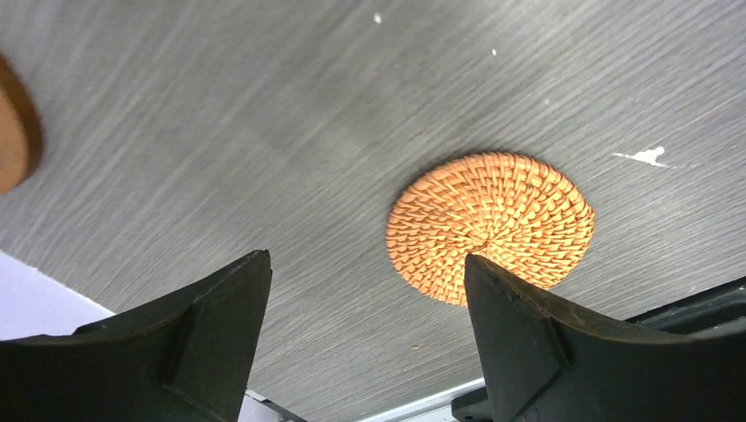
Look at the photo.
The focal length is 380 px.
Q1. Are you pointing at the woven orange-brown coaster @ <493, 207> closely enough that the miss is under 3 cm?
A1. No

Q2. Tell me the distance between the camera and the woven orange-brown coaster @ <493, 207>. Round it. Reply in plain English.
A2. Roughly 18 cm from the viewpoint.

